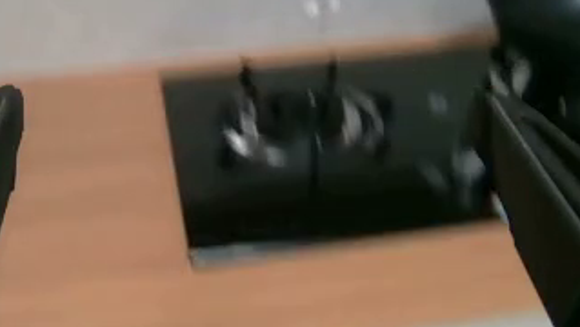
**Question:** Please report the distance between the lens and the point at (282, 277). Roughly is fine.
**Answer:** ~51 cm

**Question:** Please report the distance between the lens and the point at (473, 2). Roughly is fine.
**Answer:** ~105 cm

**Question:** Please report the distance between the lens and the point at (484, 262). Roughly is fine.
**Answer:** ~54 cm

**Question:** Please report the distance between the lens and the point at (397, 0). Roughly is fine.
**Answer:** ~102 cm

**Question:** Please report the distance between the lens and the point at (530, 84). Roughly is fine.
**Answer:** ~75 cm

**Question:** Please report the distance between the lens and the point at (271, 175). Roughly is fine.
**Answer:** ~62 cm

